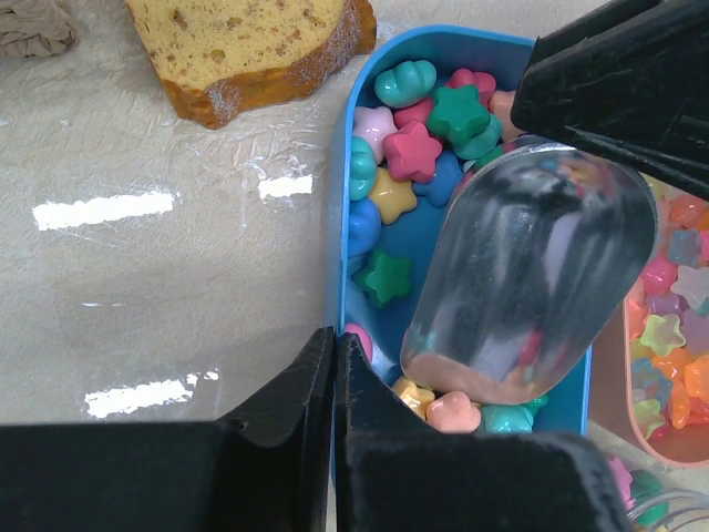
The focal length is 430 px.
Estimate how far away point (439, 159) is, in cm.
17.1
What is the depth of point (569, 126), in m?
0.094
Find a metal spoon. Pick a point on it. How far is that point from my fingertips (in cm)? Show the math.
Where the fingertips would meet: at (337, 341), depth ≈ 14.8 cm
Metal spoon: at (532, 277), depth ≈ 13.5 cm
Forward = object depth − fingertip depth = 13.5 − 14.8 = -1.3 cm
Right of the fingertips ≈ 6.2 cm
Down from the fingertips ≈ -2.2 cm
Total distance = √(forward² + right² + down²) = √((-1.3)² + 6.2² + (-2.2)²) = 6.7 cm
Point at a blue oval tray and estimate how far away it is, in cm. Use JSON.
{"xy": [338, 211], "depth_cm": 14.9}
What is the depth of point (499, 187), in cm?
12.3
